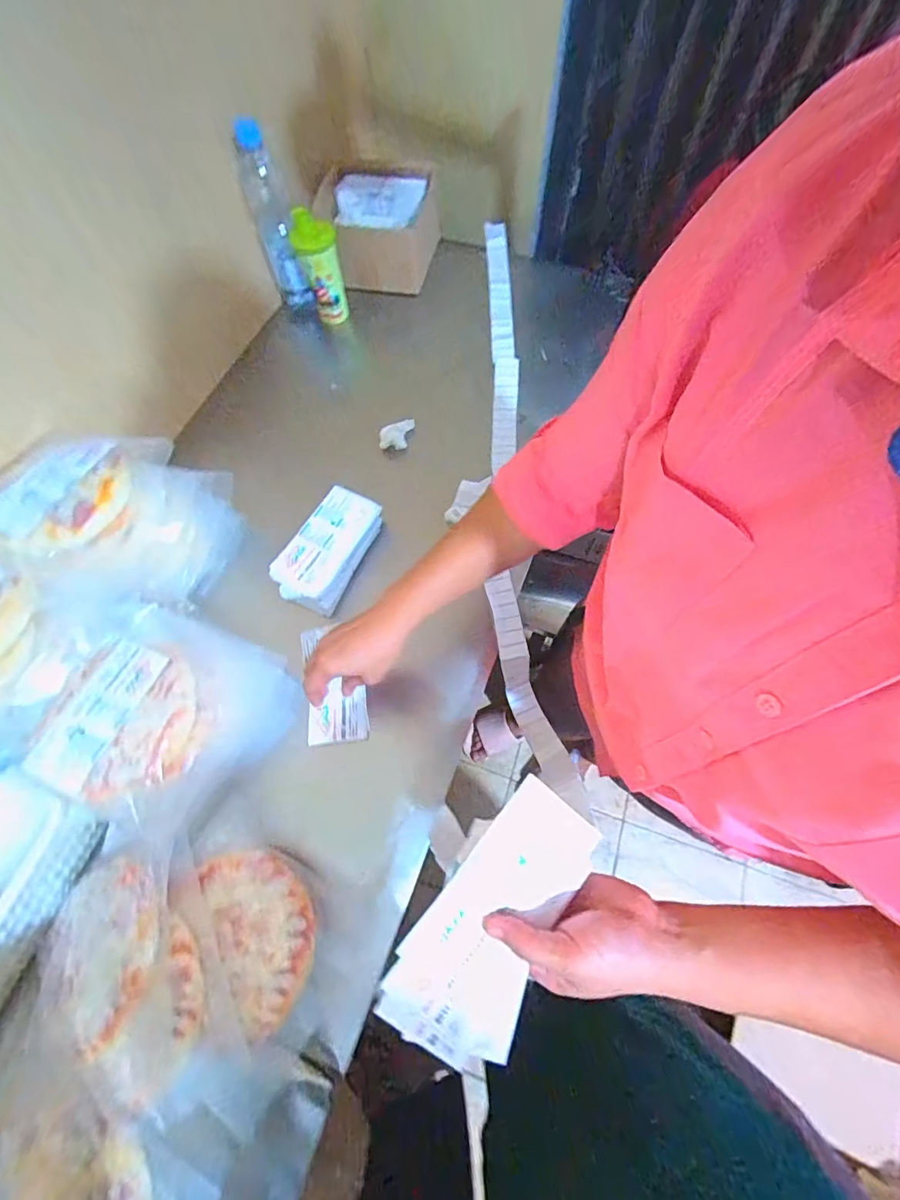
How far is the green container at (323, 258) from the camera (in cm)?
74.6
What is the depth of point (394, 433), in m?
0.684
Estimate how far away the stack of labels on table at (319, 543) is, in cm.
59.7
